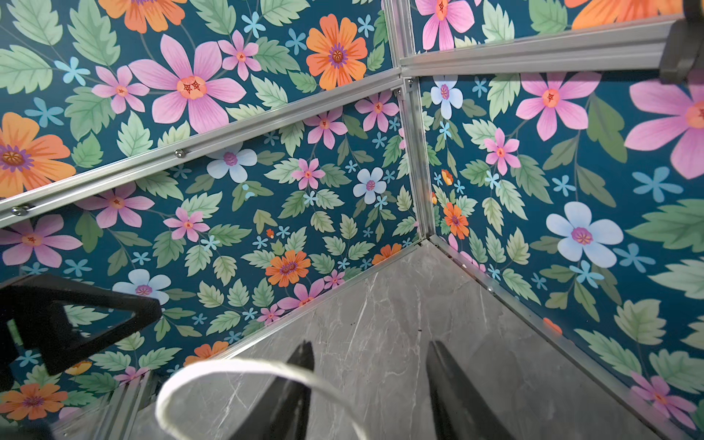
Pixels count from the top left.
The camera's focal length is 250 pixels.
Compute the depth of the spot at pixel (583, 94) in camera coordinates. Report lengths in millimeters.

267 mm

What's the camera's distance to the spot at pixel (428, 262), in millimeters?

597 mm

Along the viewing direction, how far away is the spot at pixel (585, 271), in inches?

13.6 in

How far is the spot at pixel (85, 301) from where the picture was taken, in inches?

6.7 in

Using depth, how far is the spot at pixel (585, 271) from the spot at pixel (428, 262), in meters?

0.299 m

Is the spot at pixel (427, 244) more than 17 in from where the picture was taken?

yes

